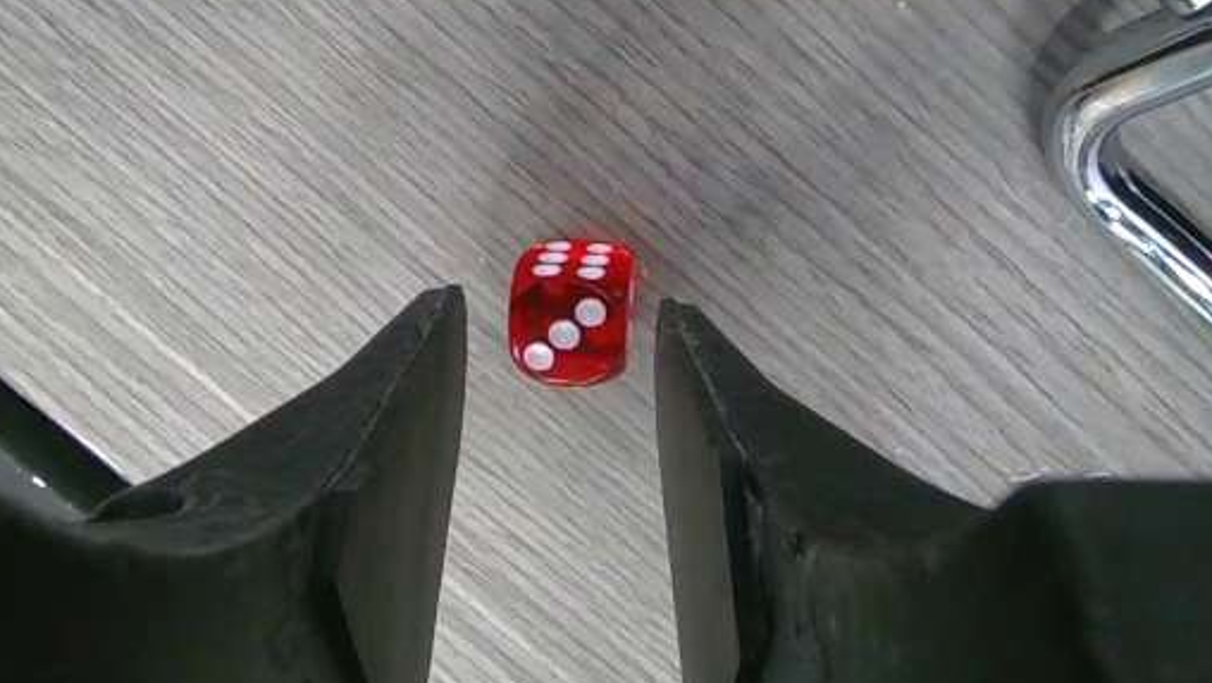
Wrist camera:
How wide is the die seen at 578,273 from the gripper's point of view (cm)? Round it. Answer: approximately 2 cm
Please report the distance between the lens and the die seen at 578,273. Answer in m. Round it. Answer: approximately 0.15 m
